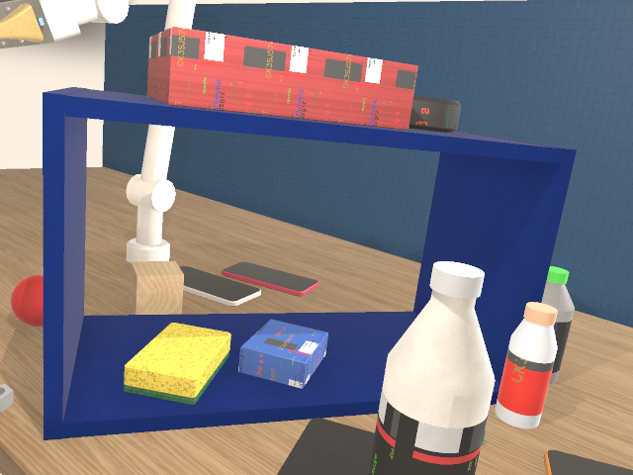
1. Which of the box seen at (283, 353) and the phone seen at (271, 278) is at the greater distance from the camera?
The phone.
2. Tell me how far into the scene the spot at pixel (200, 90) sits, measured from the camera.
17.7 in.
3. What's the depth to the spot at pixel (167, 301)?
28.3 in.
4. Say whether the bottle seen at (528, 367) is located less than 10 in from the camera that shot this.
No.
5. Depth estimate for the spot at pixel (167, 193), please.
35.4 in.
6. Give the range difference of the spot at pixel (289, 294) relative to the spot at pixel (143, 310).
6.1 in.
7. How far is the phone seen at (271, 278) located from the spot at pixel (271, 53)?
19.4 in.
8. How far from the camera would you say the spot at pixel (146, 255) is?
35.4 in.
